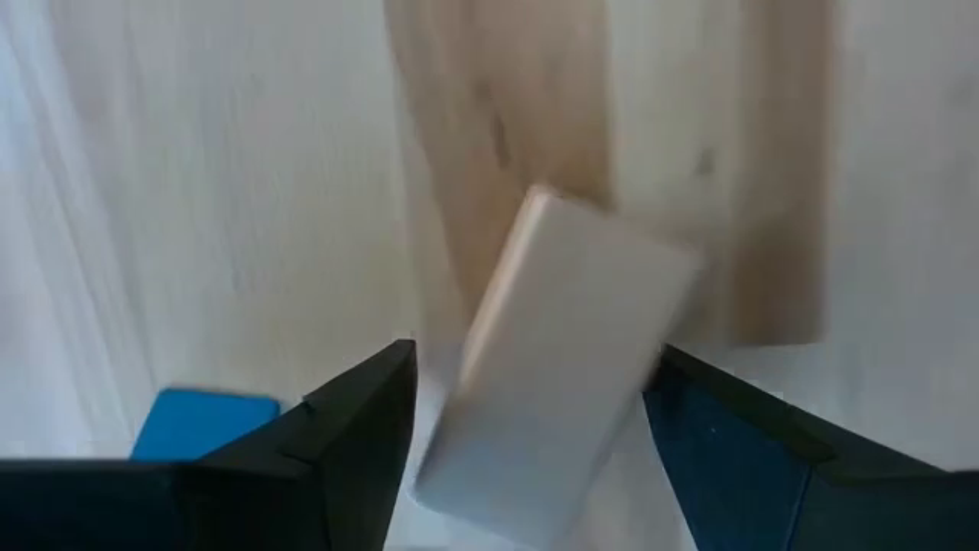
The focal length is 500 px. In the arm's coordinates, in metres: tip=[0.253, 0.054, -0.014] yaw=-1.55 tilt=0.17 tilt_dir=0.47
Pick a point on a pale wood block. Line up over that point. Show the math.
Pale wood block: at (551, 360)
Spot straight below the gripper: (539, 366)
Offset right in the picture ~ 0.001 m
Offset up in the picture ~ 0.009 m
Picture right, in the arm's axes = (cos(yaw), sin(yaw)) = (cos(-1.55), sin(-1.55)) = (0.021, -1.000)
Picture up, in the arm's axes = (-sin(yaw), cos(yaw)) = (1.000, 0.021)
Move = offset right * picture right + offset up * picture up = 0.001 * (0.021, -1.000) + 0.009 * (1.000, 0.021) = (0.009, -0.001) m
Target = tip + move = (0.253, 0.054) + (0.009, -0.001) = (0.262, 0.053) m
Length of the move = sqrt(0.009**2 + (-0.001)**2) = 0.009 m
Already lined up (within 0.02 m)? 0.009 < 0.02, so yes
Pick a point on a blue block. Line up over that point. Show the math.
Blue block: at (199, 421)
Spot straight below the gripper: (539, 366)
Offset right in the picture ~ -0.080 m
Offset up in the picture ~ -0.014 m
Picture right, in the arm's axes = (cos(yaw), sin(yaw)) = (cos(-1.55), sin(-1.55)) = (0.021, -1.000)
Picture up, in the arm's axes = (-sin(yaw), cos(yaw)) = (1.000, 0.021)
Move = offset right * picture right + offset up * picture up = -0.080 * (0.021, -1.000) + (-0.014) * (1.000, 0.021) = (-0.016, 0.080) m
Target = tip + move = (0.253, 0.054) + (-0.016, 0.080) = (0.237, 0.134) m
Length of the move = sqrt((-0.016)**2 + 0.080**2) = 0.082 m
Already lined up (within 0.02 m)? 0.082 >= 0.02, so no
